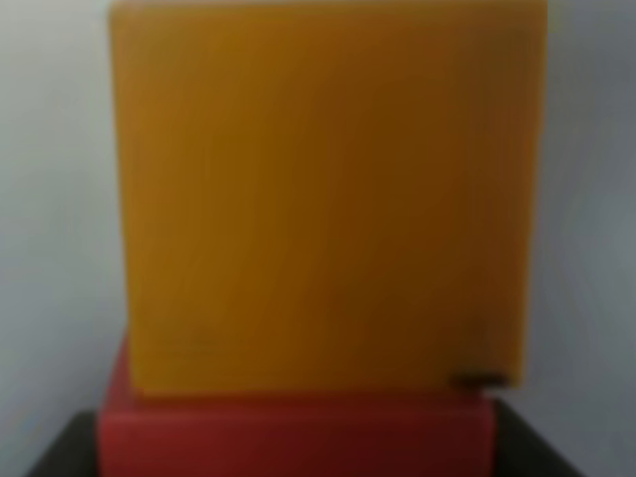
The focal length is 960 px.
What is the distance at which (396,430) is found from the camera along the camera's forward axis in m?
0.10

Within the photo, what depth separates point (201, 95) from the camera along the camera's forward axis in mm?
88

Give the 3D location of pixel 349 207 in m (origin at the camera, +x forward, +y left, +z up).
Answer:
(0.093, -0.003, 0.003)

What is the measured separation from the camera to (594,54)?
0.14 metres

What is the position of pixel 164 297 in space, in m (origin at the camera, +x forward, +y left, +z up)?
(0.095, 0.015, -0.006)

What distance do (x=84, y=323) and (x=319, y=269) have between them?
64mm

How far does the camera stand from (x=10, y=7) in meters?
0.13

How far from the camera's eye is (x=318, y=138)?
0.296 feet

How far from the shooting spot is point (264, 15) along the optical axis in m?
0.09

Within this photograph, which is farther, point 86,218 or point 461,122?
point 86,218

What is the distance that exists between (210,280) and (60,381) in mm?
64

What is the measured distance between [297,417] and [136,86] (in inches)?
1.47

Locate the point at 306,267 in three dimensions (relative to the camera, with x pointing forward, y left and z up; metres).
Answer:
(0.095, 0.001, -0.003)

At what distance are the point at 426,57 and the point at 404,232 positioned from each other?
0.056 ft

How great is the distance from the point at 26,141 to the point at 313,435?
67 millimetres

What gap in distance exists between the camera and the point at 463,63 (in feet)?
0.29

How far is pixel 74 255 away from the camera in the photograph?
14.3 centimetres

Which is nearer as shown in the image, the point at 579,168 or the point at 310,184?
the point at 310,184

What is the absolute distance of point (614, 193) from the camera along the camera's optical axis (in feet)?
0.49

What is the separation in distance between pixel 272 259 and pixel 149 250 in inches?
0.48
